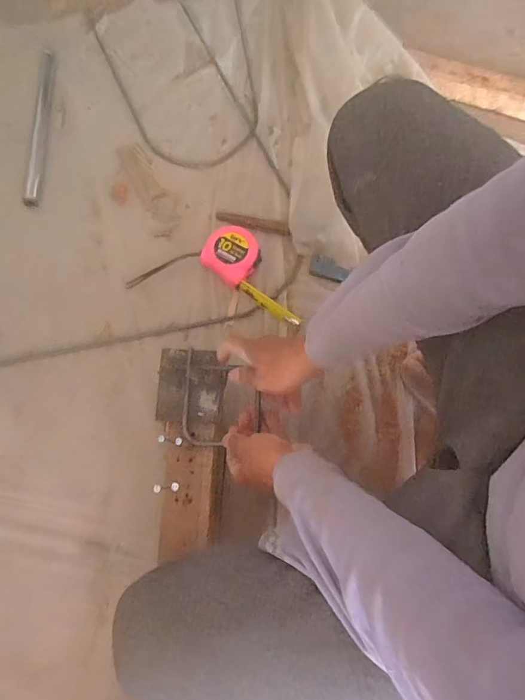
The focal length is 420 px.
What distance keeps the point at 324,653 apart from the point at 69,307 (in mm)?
565

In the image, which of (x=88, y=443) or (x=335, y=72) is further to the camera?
(x=335, y=72)

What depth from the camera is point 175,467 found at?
0.524m

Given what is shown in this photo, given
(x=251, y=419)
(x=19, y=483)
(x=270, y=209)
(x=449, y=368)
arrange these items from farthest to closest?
1. (x=270, y=209)
2. (x=19, y=483)
3. (x=251, y=419)
4. (x=449, y=368)

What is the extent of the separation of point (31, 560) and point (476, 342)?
58.9cm

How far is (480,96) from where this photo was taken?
0.792 metres

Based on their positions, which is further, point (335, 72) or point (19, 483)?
point (335, 72)

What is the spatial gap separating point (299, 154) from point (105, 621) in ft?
2.476

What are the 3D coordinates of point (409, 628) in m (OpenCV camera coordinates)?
(0.087, 0.164, 0.251)

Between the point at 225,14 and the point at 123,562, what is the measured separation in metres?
0.971

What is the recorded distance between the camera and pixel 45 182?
0.734m

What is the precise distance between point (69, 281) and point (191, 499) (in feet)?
1.308

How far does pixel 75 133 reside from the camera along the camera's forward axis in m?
0.769

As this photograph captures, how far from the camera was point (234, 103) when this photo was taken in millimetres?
780

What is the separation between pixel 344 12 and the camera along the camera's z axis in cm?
73.3

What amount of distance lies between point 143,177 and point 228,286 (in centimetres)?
26.6

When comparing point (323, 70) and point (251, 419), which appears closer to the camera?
point (251, 419)

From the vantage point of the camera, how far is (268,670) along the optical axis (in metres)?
0.310

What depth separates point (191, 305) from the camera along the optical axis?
669 millimetres

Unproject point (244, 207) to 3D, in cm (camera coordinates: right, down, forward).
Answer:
(-3.0, -24.1, 71.8)

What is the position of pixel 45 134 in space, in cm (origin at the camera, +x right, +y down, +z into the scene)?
(-38.8, -38.6, 75.9)

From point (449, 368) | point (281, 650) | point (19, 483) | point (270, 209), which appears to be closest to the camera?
point (281, 650)

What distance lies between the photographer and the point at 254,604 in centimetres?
34.0
